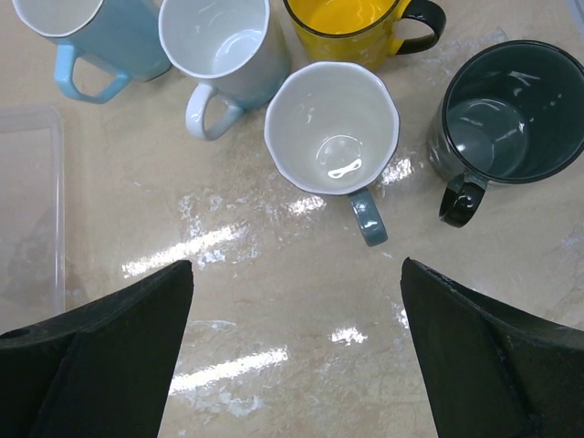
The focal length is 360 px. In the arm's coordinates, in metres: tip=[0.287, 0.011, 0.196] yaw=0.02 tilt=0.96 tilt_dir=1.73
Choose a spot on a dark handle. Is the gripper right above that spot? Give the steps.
Dark handle: pixel (463, 195)
Spot straight below the gripper: (339, 257)
Gap right in the image ≈ 0.090 m
Gap up in the image ≈ 0.043 m
Image right, in the arm's axes = (cos(yaw), sin(yaw)) = (cos(0.02), sin(0.02)) = (1.000, 0.020)
Image up, in the arm's axes = (-sin(yaw), cos(yaw)) = (-0.020, 1.000)
Move = gap right × image right + gap up × image up = 0.090 × (1.000, 0.020) + 0.043 × (-0.020, 1.000) = (0.089, 0.045) m
Goal = tip + move = (0.287, 0.011) + (0.089, 0.045) = (0.376, 0.056) m
Distance to move = √(0.089² + 0.045²) = 0.100 m
Lined up (within 0.02 m)? 0.100 ≥ 0.02, so no
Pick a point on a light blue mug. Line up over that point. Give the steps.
Light blue mug: pixel (112, 34)
Spot straight below the gripper: (339, 257)
Gap right in the image ≈ -0.163 m
Gap up in the image ≈ 0.174 m
Image right, in the arm's axes = (cos(yaw), sin(yaw)) = (cos(0.02), sin(0.02)) = (1.000, 0.020)
Image up, in the arm's axes = (-sin(yaw), cos(yaw)) = (-0.020, 1.000)
Move = gap right × image right + gap up × image up = -0.163 × (1.000, 0.020) + 0.174 × (-0.020, 1.000) = (-0.166, 0.171) m
Goal = tip + move = (0.287, 0.011) + (-0.166, 0.171) = (0.121, 0.182) m
Distance to move = √((-0.166)² + 0.171²) = 0.238 m
Lined up already (within 0.02 m)? 0.238 ≥ 0.02, so no
